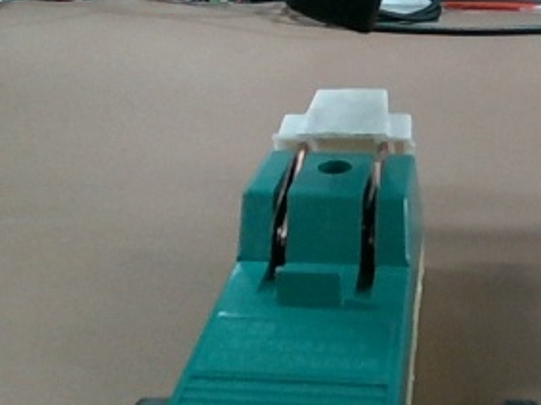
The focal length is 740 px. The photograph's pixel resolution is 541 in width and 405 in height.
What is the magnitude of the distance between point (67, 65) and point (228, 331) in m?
0.37

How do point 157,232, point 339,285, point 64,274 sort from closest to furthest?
point 339,285
point 64,274
point 157,232

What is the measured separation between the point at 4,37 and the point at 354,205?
1.524 ft

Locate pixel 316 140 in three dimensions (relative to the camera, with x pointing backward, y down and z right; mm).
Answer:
(-207, -17, 13)

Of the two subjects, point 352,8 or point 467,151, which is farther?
point 467,151

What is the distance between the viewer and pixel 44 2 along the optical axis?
679mm

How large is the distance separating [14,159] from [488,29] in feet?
1.07

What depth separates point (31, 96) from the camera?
438mm

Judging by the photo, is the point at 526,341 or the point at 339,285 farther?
the point at 526,341

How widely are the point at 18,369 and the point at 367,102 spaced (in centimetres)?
12.1

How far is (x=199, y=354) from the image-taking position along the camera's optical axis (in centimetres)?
15.6

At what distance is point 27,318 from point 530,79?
303 mm

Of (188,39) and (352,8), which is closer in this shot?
(352,8)

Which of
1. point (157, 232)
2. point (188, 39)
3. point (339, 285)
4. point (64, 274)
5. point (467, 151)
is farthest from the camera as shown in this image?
point (188, 39)

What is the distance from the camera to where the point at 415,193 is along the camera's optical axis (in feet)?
0.65

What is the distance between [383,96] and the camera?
22.0cm

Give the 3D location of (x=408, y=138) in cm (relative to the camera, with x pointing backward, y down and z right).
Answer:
(-20.1, -1.8, 3.8)

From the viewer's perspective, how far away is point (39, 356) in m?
0.22

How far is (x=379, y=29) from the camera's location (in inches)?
20.91

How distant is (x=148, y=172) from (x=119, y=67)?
6.95 inches

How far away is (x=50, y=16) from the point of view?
0.63 metres

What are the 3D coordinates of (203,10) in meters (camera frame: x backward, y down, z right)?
(-0.622, -0.158, -0.053)

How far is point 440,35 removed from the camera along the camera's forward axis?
51.6 cm
